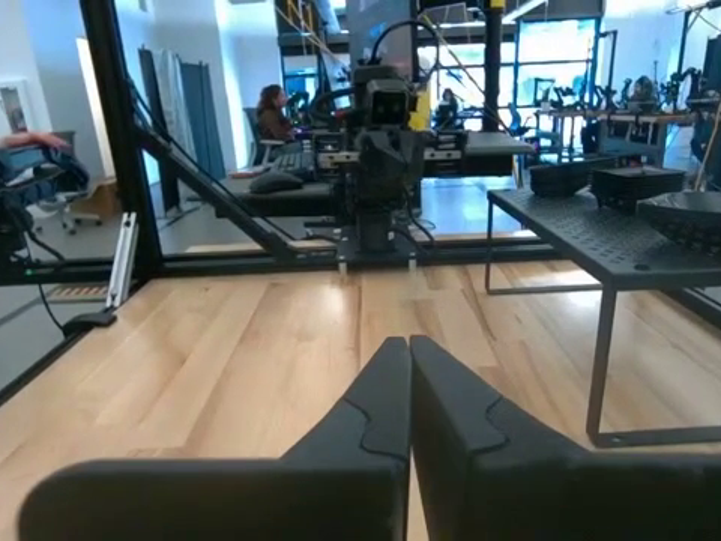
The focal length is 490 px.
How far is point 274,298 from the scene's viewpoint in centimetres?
67.3

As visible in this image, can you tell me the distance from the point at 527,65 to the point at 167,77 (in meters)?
3.313

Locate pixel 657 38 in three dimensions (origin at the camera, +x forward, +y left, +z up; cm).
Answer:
(393.7, -240.8, 188.2)

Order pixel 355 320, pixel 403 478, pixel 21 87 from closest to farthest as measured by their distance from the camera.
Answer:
pixel 403 478 → pixel 355 320 → pixel 21 87

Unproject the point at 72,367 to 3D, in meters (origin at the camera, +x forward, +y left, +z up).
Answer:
(0.517, 0.306, -0.103)

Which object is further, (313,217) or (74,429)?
(313,217)

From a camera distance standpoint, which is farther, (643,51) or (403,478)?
(643,51)

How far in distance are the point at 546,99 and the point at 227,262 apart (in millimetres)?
4131

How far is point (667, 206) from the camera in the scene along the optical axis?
355 mm

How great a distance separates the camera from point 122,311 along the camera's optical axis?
0.655 m

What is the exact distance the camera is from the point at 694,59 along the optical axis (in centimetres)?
384.9

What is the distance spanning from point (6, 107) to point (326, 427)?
4.775 meters

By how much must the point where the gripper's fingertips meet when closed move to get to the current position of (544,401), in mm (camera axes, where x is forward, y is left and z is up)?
(306, -147, -93)

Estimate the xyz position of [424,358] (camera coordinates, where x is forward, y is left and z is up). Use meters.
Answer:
(0.091, -0.012, -0.016)

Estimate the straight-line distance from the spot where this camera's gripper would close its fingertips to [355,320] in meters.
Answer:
0.482

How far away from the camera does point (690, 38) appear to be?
3.848 m

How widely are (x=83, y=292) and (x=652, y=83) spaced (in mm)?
4570

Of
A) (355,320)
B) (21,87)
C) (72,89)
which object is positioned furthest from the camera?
(72,89)

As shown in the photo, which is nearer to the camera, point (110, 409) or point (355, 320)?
point (110, 409)

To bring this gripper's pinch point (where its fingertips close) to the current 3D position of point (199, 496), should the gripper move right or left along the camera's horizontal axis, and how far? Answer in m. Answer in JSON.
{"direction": "left", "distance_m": 0.023}

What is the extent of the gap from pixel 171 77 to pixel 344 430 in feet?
17.245

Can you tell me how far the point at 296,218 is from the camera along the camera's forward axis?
1132mm

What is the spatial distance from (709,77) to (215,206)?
14.579 ft

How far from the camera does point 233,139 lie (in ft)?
15.470

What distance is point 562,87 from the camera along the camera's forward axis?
13.649ft

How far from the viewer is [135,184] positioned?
0.724 m

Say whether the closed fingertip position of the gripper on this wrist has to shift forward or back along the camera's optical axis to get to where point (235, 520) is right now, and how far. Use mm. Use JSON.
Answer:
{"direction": "back", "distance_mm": 73}
